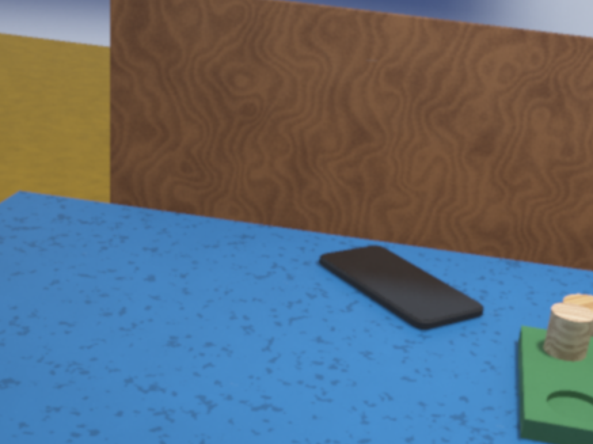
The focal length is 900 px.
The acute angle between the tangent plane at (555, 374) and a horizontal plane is 0 deg.
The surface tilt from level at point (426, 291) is 0 deg.
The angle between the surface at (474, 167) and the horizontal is 90 deg.
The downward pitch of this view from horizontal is 20 deg.
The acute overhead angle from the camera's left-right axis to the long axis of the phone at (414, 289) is 58 deg.
